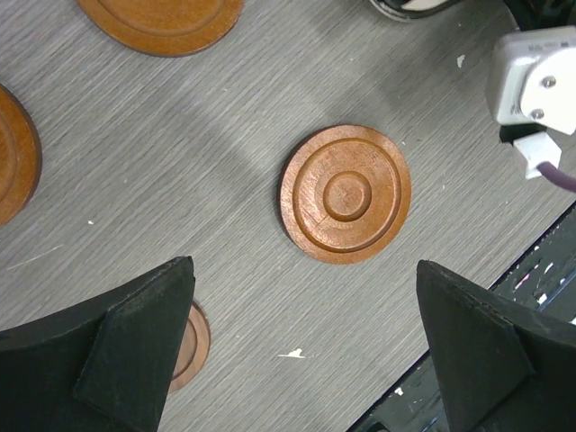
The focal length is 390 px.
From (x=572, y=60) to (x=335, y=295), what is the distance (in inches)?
8.97

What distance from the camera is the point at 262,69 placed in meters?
0.277

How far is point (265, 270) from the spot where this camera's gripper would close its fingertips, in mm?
162

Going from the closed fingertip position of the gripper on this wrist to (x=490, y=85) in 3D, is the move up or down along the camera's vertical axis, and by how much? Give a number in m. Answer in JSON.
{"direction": "up", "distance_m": 0.089}

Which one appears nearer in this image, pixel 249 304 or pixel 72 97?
pixel 72 97

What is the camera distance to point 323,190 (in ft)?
0.968

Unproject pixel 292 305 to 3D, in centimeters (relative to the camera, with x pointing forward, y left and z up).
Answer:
(31.9, -0.4, -7.4)

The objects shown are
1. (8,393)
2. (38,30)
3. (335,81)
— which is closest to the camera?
(8,393)

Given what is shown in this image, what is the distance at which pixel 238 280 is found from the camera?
0.304m

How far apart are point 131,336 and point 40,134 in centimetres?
20.9

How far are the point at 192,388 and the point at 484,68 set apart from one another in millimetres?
357

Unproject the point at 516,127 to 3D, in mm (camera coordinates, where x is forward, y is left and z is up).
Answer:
(206, -125, 49)

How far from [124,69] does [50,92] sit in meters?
0.046

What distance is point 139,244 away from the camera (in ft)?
0.922

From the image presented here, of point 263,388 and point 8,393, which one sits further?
point 263,388

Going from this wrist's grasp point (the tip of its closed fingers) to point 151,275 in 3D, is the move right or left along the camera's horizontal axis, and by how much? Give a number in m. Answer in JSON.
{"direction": "left", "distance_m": 0.048}

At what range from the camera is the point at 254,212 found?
0.296 metres

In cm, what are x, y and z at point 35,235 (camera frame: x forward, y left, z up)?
(26.4, 16.6, -1.3)

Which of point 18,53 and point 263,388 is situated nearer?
point 18,53

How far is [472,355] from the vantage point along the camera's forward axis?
0.095 metres

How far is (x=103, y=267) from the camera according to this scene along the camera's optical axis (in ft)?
0.913

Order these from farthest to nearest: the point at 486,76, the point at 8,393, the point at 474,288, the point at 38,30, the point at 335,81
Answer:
the point at 486,76 > the point at 335,81 > the point at 38,30 > the point at 474,288 > the point at 8,393

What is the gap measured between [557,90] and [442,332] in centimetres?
14.6

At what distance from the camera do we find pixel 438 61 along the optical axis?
30.7cm

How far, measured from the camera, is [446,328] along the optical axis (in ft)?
0.371

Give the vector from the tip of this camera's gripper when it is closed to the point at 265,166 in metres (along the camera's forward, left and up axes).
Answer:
(0.142, 0.023, 0.055)

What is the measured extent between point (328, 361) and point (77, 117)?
26.8 centimetres
